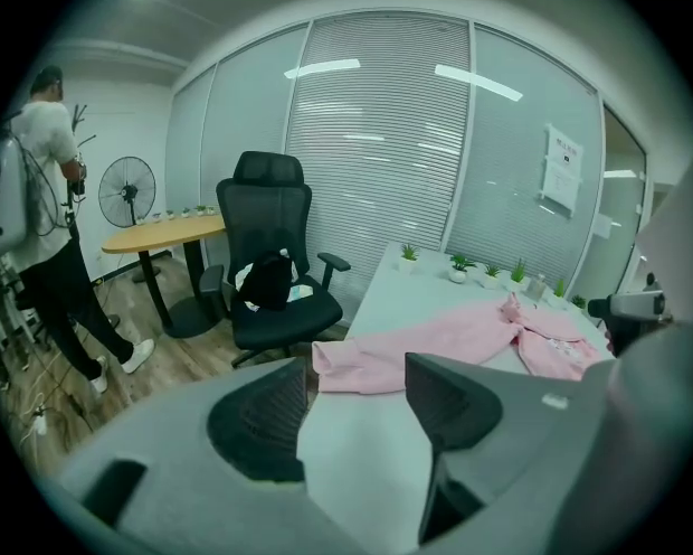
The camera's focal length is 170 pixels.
Q1. Report the depth difference of the surface at (433,231) with respect to the surface at (294,379). Tell me briefly.
A1. 31.2 inches more distance.

Q2. Estimate the camera's range to the surface at (484,320). Tell me briefly.
A2. About 12.2 inches from the camera.

Q3. how far the surface at (379,393) from the surface at (484,320)
Tell me briefly.
A3. About 12.2 inches, straight-line.

Q4. From where this photo was taken, how far away is the surface at (408,303)? Tell me briefly.
A4. Somewhere near 13.6 inches.

Q5. Range to the surface at (489,307)? Tell me briefly.
A5. Roughly 13.1 inches from the viewpoint.

Q6. Please give distance of the surface at (294,379) from the surface at (433,231). Tell me briefly.
A6. Roughly 39.4 inches in a straight line.

